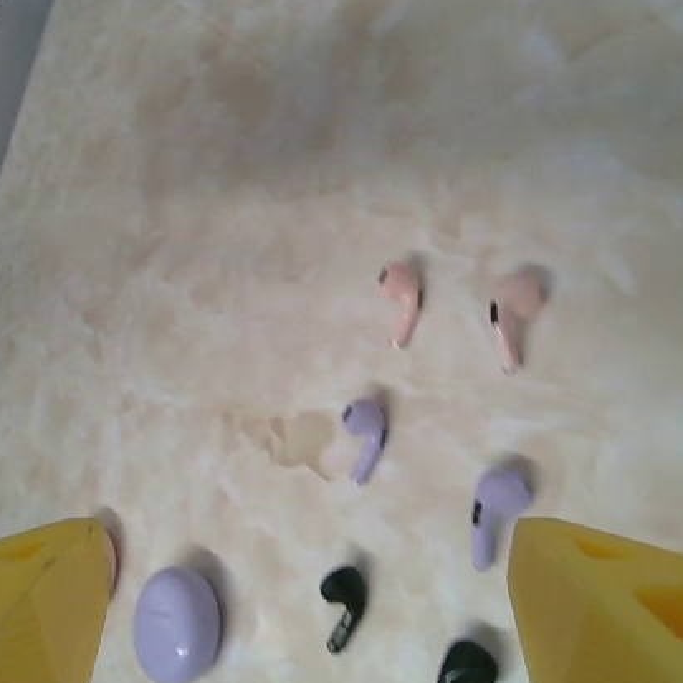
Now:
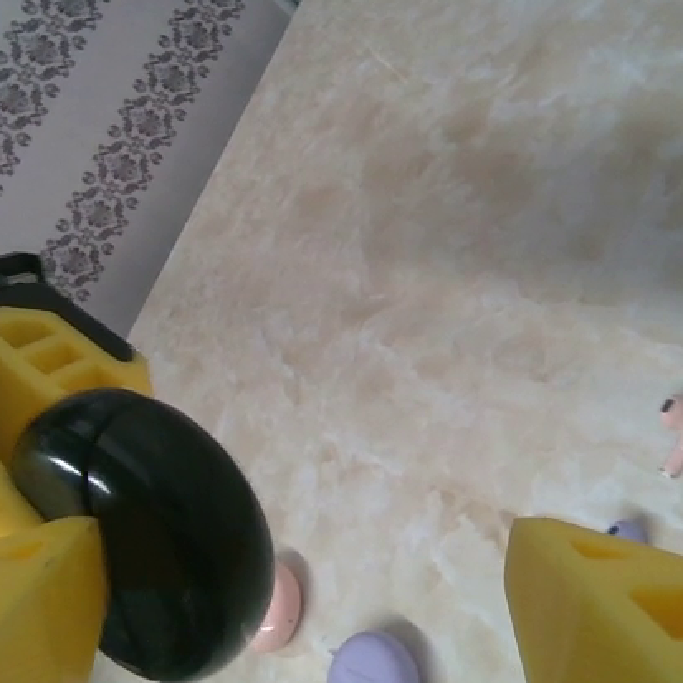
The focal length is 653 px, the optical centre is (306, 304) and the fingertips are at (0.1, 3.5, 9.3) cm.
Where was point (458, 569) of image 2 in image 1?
[241, 486]
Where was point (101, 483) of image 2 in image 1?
out of view
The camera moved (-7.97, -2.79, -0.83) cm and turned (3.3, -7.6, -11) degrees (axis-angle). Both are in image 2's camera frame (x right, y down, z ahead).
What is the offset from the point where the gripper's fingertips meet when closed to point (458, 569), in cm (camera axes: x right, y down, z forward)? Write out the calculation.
Same point in image 1: (241, 486)
Lens distortion: small
Corrected for the turn = (241, 486) rotated by (-3.3, 7.6, 11) degrees = (290, 518)
Disparity in x = 290 - 458 = -168 px
Pixels from centre = 290 - 306 = -16 px
Depth = (focal length * move right - pixels from centre * move ahead) / disparity = (653 * (-7.97) - (-16) * (-0.83)) / (-168) = (-5204.41 - 13.28) / (-168) = -5217.69 / (-168) = 31.1 cm
Right of the camera = (x - centre x) * depth / focal length = (458 - 306) * 31.1 / 653 = 7.2 cm
Down from the camera = (y - centre y) * depth / focal length = (569 - 304) * 31.1 / 653 = 12.6 cm
From the fingertips = (right, down, depth) - fingertips = (7.2, 12.6, 31.1) - (0.1, 3.5, 9.3) = (7.1, 9.1, 21.8) cm
Would closing now pinch that exact spot? no
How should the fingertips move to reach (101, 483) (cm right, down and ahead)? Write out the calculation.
Same point in image 1: out of view, so can't triangulate
Depth by eye ≈ 9.2 cm
Right of the camera = (x - centre x) * depth / focal length = (101 - 306) * 9.2 / 653 = -2.9 cm
Down from the camera = (y - centre y) * depth / focal length = (483 - 304) * 9.2 / 653 = 2.5 cm
From the fingertips = (right, down, depth) - fingertips = (-2.9, 2.5, 9.2) - (0.1, 3.5, 9.3) = (-3.0, -1.0, -0.1) cm
Would closing now pinch that exact spot? maybe
